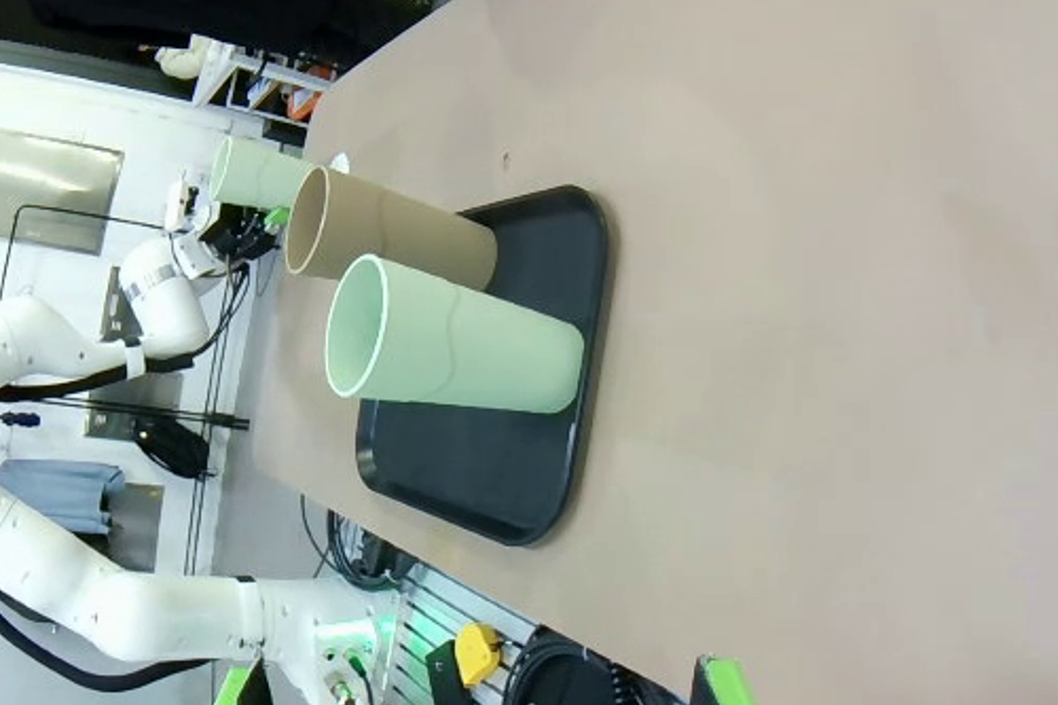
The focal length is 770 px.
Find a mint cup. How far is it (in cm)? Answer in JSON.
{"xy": [413, 337], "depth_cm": 42.9}
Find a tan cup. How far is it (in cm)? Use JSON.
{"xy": [348, 217], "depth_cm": 53.2}
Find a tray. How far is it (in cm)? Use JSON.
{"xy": [494, 471], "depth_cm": 59.3}
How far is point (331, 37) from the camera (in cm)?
218.1
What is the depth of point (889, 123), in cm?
32.7
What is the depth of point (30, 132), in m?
3.36
